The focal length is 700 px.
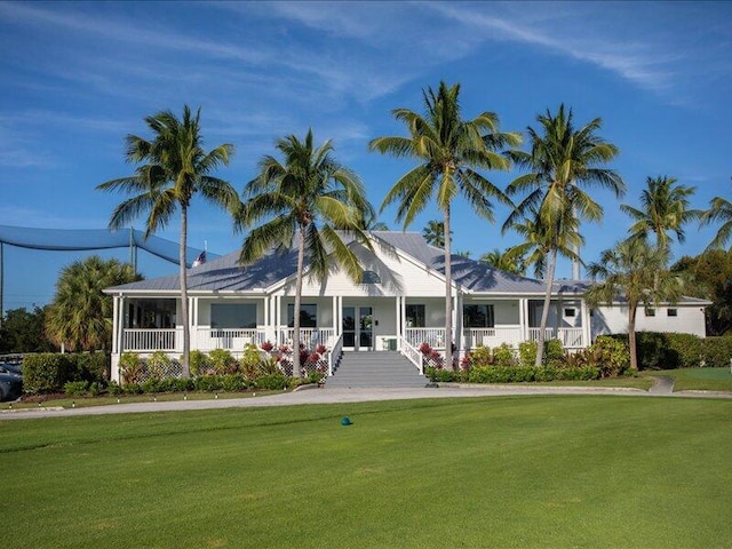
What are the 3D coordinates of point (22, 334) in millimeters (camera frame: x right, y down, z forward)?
(-26381, 4609, 53469)

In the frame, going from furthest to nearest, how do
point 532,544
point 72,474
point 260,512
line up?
point 72,474
point 260,512
point 532,544

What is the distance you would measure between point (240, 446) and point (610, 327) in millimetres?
31119

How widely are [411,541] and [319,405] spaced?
12.8 meters

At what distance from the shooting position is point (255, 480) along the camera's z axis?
8273 mm

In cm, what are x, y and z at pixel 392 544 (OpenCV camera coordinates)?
(22, 222, 572)

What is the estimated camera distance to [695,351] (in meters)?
35.1

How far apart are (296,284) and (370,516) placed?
854 inches

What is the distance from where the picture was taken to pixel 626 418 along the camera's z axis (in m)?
14.0

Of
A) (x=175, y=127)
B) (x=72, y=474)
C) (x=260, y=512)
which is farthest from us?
(x=175, y=127)

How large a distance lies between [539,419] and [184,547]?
9.60 m

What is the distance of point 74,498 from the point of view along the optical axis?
7680mm

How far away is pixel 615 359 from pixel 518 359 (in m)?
3.97

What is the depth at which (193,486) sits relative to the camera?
806 centimetres

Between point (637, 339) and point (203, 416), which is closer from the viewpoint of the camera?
point (203, 416)

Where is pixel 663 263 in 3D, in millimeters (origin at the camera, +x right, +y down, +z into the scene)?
(12818, -467, 29969)

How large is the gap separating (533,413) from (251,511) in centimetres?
950

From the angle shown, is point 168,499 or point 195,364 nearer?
point 168,499

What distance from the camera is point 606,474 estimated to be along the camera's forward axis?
27.5ft

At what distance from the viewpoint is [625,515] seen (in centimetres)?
654

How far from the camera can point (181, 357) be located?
28.3m

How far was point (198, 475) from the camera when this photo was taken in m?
8.77

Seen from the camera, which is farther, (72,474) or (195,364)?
(195,364)
